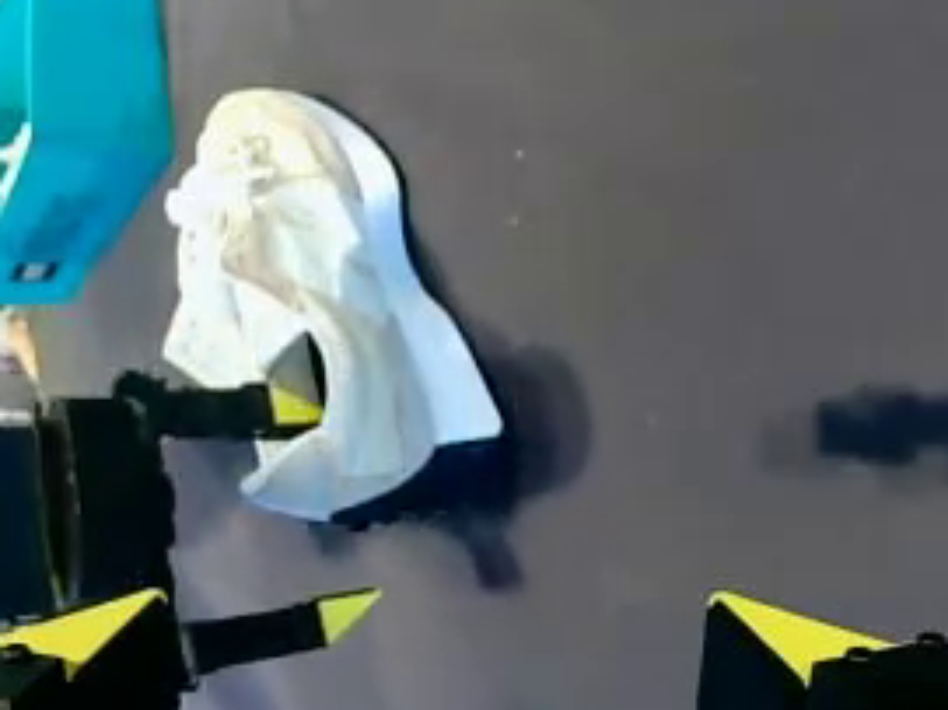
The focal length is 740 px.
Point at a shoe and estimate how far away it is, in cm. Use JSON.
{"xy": [313, 295], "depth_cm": 34.3}
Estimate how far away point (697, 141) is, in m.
0.28
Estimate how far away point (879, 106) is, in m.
0.23
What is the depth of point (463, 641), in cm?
39.2
